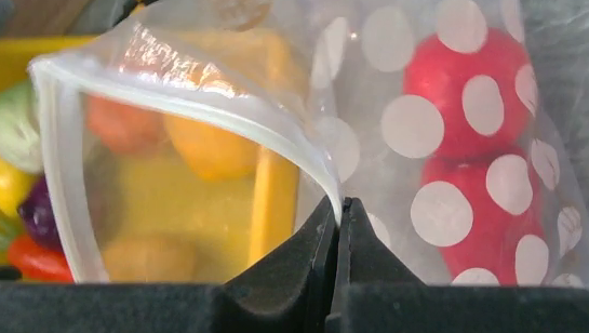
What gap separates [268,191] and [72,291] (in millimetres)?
282

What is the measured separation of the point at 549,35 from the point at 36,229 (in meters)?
0.44

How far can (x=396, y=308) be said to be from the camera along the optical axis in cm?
3.2

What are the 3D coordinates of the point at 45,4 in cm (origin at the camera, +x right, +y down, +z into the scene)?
(-26.2, -17.2, 52.9)

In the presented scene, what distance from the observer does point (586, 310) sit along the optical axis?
30 millimetres

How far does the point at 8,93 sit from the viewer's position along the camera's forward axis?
1.391 feet

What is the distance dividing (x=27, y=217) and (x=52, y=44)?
6.05 inches

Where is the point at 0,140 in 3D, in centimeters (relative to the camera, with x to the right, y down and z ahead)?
(-23.6, -2.2, 41.4)

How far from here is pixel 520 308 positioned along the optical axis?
0.101ft

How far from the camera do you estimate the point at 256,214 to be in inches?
12.59

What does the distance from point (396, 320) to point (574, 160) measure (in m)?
0.29

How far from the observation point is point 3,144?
41.4 centimetres

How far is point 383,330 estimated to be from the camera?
0.102 feet

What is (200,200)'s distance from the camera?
0.40 meters

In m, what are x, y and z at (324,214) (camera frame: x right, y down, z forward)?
(0.008, 0.013, 0.125)

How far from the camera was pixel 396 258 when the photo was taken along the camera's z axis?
3.58 inches
